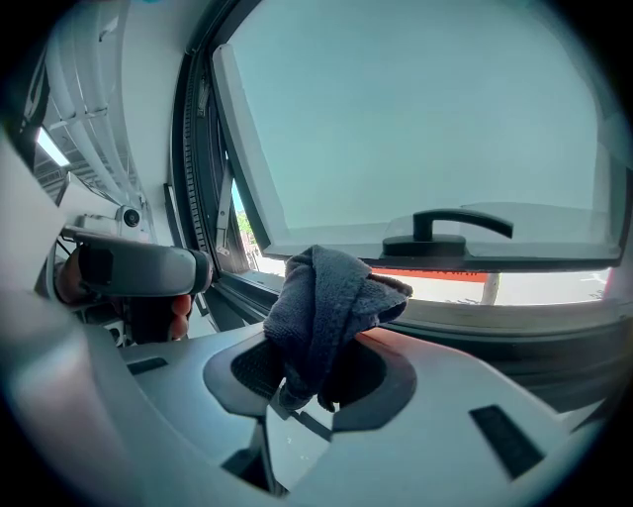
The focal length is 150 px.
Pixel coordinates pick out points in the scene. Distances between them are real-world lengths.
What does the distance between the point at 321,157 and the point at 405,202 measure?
16.7 cm

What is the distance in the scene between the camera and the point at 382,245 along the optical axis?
9.72 inches

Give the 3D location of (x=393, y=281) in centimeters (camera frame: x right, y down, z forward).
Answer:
(4.1, 1.7, 7.1)

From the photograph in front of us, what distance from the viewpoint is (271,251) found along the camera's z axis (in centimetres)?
41.5

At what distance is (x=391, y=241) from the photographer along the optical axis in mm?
216

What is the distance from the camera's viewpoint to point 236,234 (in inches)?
16.27

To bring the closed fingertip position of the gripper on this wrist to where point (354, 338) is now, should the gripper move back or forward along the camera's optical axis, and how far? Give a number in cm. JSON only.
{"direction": "back", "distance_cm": 3.8}

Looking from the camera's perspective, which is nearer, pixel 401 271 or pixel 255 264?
pixel 401 271

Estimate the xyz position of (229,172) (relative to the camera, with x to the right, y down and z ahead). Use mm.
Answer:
(-232, -209, 354)

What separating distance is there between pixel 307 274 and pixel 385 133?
234 mm

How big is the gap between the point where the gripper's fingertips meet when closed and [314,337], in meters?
0.039

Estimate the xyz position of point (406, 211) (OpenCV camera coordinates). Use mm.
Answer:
(144, -59, 210)

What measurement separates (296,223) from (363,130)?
0.241 metres

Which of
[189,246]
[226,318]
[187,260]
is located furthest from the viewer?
[226,318]

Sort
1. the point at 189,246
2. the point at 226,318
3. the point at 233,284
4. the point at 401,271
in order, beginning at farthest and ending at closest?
the point at 226,318 > the point at 189,246 > the point at 233,284 > the point at 401,271

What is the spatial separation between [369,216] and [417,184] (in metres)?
0.094

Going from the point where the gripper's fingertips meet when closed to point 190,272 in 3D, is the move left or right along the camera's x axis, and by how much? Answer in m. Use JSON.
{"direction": "left", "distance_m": 0.058}

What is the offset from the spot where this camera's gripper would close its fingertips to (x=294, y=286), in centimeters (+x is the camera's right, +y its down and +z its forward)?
(-0.5, -3.0, -1.7)

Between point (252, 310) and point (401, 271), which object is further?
point (401, 271)

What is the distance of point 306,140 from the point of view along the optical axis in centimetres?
25.4

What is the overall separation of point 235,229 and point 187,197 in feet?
0.521

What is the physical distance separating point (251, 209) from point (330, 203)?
0.775ft

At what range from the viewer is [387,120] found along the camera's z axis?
16.6cm

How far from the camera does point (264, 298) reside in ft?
0.638

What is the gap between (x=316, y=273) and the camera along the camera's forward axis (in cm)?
8.9

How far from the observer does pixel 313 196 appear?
302 millimetres
